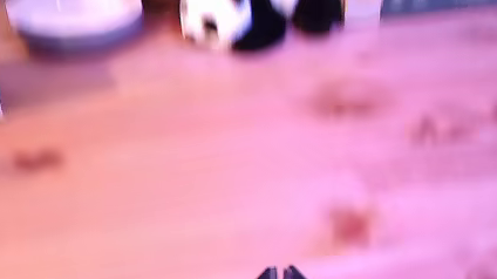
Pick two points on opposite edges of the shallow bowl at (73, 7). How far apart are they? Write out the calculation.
Real size ~ 11.9 cm
Edge pixels: (9, 16), (143, 9)
Size in the image = sqrt((143 - 9)**2 + (16 - 9)**2) = 134 px
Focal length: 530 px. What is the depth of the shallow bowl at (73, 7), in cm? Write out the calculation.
Distance from the camera = focal length * real size / size in the image = 530 * 11.9 / 134 = 47.1 cm
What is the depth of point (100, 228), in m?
0.321
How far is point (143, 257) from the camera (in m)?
0.303
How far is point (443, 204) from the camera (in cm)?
34.1
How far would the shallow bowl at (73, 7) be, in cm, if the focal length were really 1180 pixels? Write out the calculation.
Distance from the camera = focal length * real size / size in the image = 1180 * 11.9 / 134 = 104.8 cm
